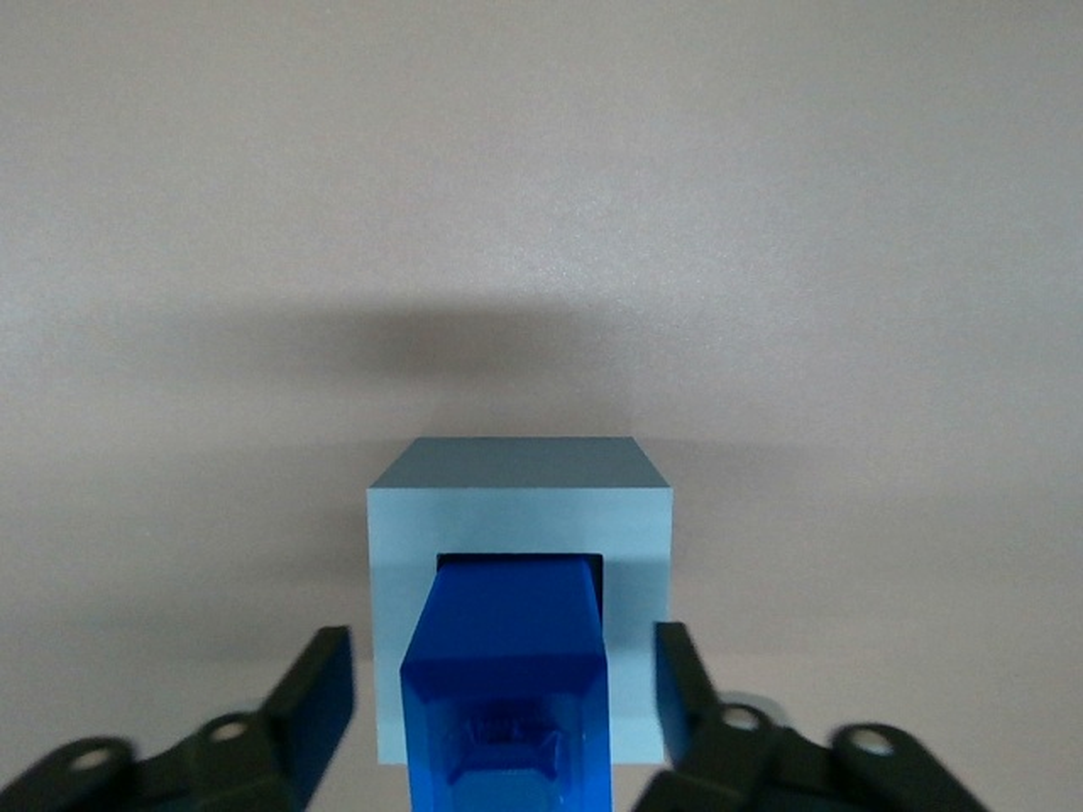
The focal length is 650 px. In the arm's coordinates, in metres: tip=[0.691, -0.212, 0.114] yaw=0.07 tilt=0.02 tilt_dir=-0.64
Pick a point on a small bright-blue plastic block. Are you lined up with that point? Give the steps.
Small bright-blue plastic block: pixel (506, 677)
Going straight down, the gripper lands at: (508, 630)
Gap right in the image ≈ 0.000 m
Gap up in the image ≈ -0.004 m
Image right, in the arm's axes = (cos(yaw), sin(yaw)) = (cos(0.07), sin(0.07)) = (0.998, 0.070)
Image up, in the arm's axes = (-sin(yaw), cos(yaw)) = (-0.070, 0.998)
Move = gap right · image right + gap up · image up = 0.000 · (0.998, 0.070) + (-0.004) · (-0.070, 0.998) = (0.000, -0.004) m
Target = tip + move = (0.691, -0.212) + (0.000, -0.004) = (0.691, -0.216) m
Length of the move = √(0.000² + (-0.004)²) = 0.004 m
Lined up (within 0.02 m)? 0.004 < 0.02, so yes
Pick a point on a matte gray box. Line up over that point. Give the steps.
Matte gray box: pixel (516, 506)
Going straight down, the gripper lands at: (508, 630)
Gap right in the image ≈ 0.001 m
Gap up in the image ≈ 0.018 m
Image right, in the arm's axes = (cos(yaw), sin(yaw)) = (cos(0.07), sin(0.07)) = (0.998, 0.070)
Image up, in the arm's axes = (-sin(yaw), cos(yaw)) = (-0.070, 0.998)
Move = gap right · image right + gap up · image up = 0.001 · (0.998, 0.070) + 0.018 · (-0.070, 0.998) = (0.000, 0.018) m
Target = tip + move = (0.691, -0.212) + (0.000, 0.018) = (0.691, -0.194) m
Length of the move = √(0.000² + 0.018²) = 0.018 m
Lined up before moving (within 0.02 m)? 0.018 < 0.02, so yes
